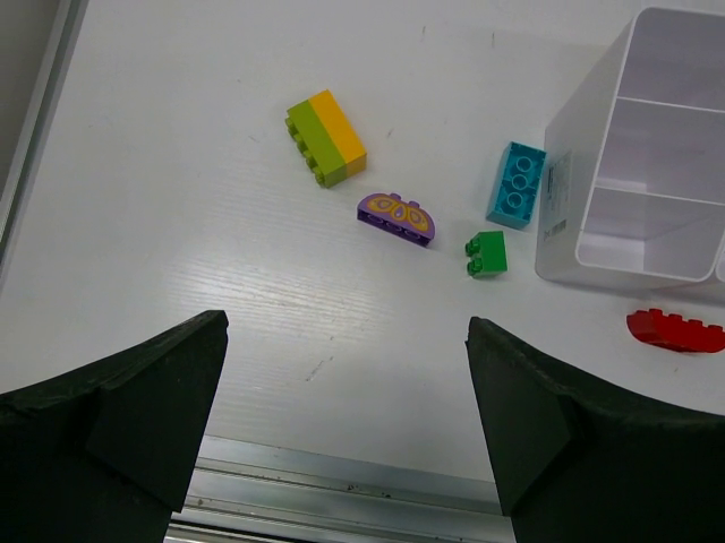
How far ahead of your fingertips is the lime-green brick @ (315, 146), counting only the way the gripper faces?
Around 218 mm.
Tell the distance of the fingers tips to the red lego @ (663, 330).
Around 297 mm.
Tell me the sideways offset of the lime-green brick @ (315, 146) relative to the end effector.
Left by 33 mm.
Give the straight-line distance between the purple lego @ (386, 212) and the tool tip.
Around 205 mm.
Can you tell how far the green lego @ (487, 246) is from the camera?
Around 340 mm.
The green lego @ (487, 246), left of the hand or right of it?
Right.
